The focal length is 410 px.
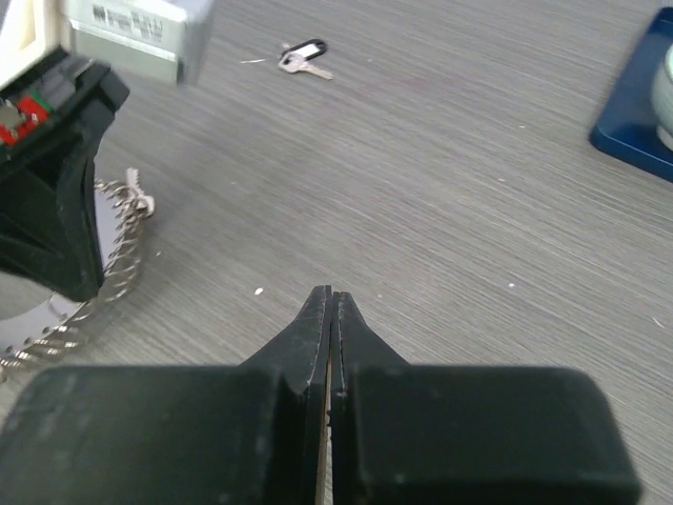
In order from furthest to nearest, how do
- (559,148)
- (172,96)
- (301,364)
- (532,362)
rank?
(172,96) > (559,148) > (532,362) > (301,364)

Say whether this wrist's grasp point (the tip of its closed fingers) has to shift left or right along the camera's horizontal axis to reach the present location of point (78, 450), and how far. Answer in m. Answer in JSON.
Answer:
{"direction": "left", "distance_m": 0.017}

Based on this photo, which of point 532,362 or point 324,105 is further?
point 324,105

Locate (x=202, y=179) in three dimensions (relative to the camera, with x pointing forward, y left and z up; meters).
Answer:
(0.320, 0.106, 0.057)

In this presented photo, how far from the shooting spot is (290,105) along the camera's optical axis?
35.8cm

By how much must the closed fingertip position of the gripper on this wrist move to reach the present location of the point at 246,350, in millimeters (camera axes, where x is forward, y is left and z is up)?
(108, 54, -44)

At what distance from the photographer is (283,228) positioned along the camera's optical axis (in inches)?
11.78

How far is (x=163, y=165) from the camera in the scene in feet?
1.07

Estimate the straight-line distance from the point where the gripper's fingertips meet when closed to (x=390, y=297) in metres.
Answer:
0.13

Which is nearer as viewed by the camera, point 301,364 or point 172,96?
point 301,364

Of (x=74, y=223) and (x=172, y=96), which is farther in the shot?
(x=172, y=96)

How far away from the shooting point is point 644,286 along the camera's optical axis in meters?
0.28

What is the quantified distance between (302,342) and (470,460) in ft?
0.22

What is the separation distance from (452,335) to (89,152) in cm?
22.3

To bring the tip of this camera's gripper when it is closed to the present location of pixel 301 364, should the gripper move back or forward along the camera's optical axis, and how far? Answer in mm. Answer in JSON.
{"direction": "back", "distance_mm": 69}

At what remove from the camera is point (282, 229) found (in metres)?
0.30

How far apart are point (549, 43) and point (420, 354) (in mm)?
340

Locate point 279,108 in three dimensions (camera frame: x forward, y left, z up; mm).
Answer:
(356, 51, 124)

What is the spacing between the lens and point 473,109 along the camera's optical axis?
356 mm

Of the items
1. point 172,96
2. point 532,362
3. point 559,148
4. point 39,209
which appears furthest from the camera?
point 172,96

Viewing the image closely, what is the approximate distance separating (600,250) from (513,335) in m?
0.10

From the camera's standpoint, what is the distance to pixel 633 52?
15.39 inches

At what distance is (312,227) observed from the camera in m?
0.30

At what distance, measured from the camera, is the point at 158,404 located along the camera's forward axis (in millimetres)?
32

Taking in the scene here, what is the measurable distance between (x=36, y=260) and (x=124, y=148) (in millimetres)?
165

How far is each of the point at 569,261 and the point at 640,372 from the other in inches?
3.16

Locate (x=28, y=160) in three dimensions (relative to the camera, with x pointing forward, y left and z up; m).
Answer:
(0.152, 0.116, 0.034)
